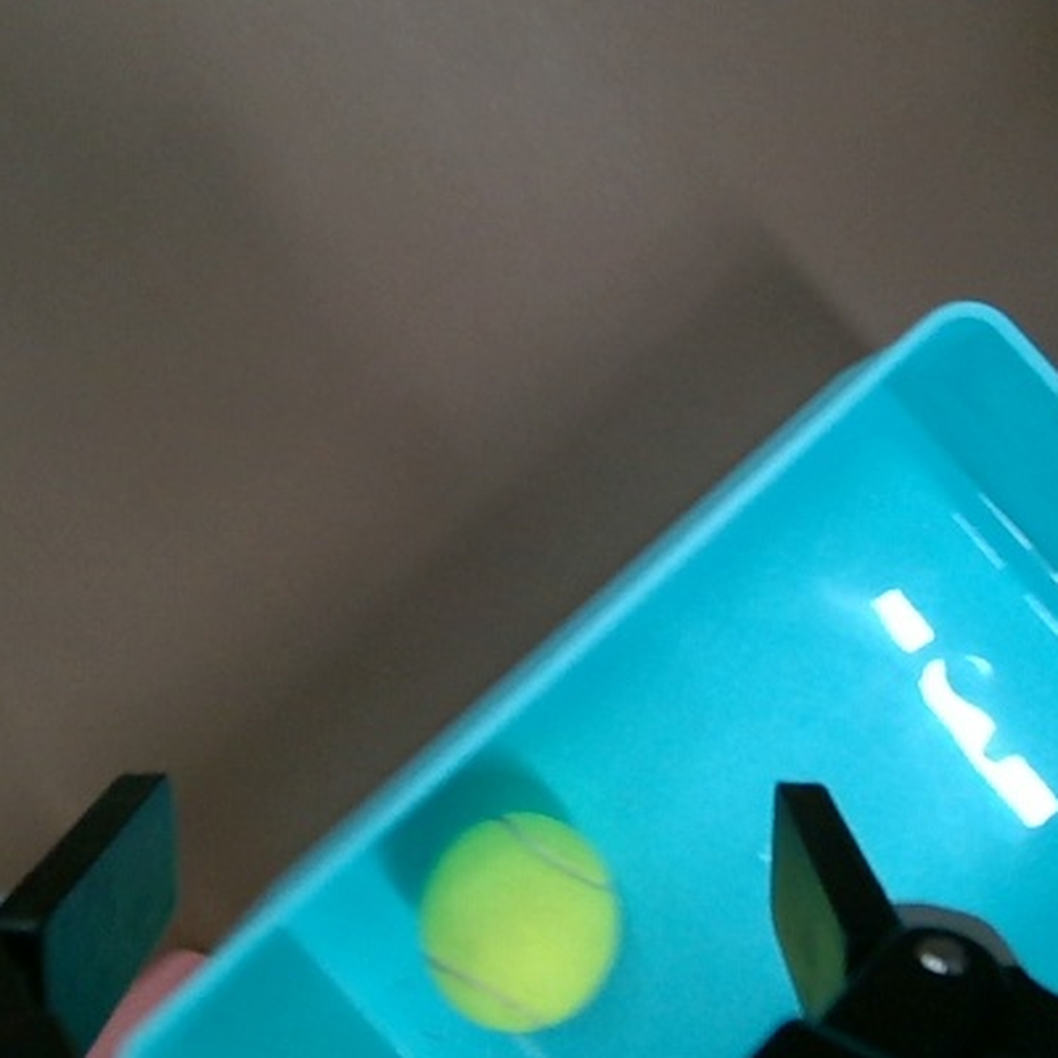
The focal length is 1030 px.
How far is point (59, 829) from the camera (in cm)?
35.9
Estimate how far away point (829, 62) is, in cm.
35.5
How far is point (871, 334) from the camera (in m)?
0.357
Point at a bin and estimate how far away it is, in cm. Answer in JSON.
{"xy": [728, 562], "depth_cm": 35.6}
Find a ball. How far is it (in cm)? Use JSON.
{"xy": [519, 921], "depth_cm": 32.1}
